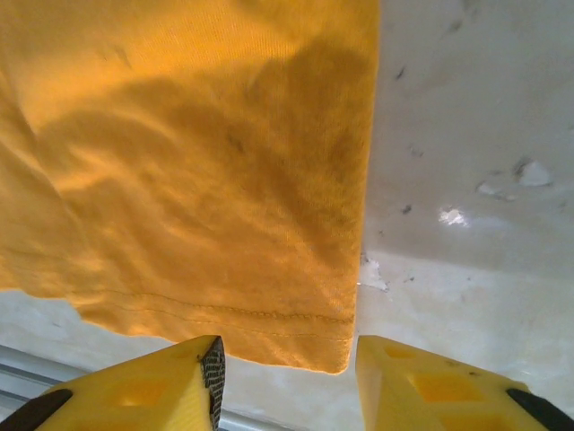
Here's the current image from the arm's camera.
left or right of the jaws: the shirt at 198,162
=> left
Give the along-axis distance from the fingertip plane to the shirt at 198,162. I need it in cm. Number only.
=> 4.1
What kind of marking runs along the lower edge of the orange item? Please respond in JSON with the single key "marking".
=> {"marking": "a line of stitching"}
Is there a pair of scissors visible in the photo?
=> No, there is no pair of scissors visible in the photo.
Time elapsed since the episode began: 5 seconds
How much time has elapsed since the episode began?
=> The elapsed time since the episode began is 5 seconds.
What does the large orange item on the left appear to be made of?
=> It appears to be made of soft woven or knitted fabric.
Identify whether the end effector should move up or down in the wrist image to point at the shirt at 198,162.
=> up
